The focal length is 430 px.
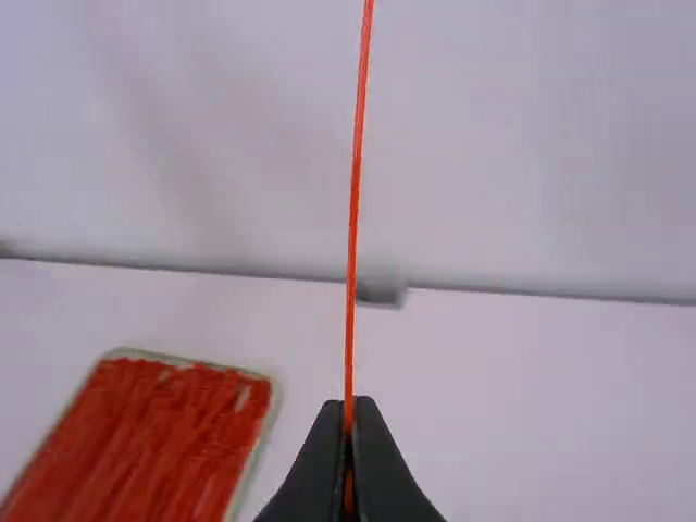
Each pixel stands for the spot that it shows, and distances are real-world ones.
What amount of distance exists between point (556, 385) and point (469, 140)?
0.23 metres

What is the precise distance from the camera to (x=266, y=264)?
57.8 cm

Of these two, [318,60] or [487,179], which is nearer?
[318,60]

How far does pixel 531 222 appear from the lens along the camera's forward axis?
40.0cm

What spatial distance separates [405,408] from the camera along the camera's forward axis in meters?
0.41

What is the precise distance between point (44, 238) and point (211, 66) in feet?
1.75

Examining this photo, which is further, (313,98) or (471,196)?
(471,196)

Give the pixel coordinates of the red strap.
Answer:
[356, 196]

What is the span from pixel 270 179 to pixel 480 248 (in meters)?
0.23

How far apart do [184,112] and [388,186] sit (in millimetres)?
213

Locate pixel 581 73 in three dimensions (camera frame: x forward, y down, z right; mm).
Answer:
(292, -133, 160)

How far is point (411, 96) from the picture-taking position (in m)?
0.34

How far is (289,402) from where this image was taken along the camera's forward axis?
440 mm

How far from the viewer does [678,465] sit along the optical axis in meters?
0.32

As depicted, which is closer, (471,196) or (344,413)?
(344,413)

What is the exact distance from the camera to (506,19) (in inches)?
10.99

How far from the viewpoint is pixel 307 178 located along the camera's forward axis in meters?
0.44

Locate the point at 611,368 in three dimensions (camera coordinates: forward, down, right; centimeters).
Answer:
(38.0, 9.2, 23.6)
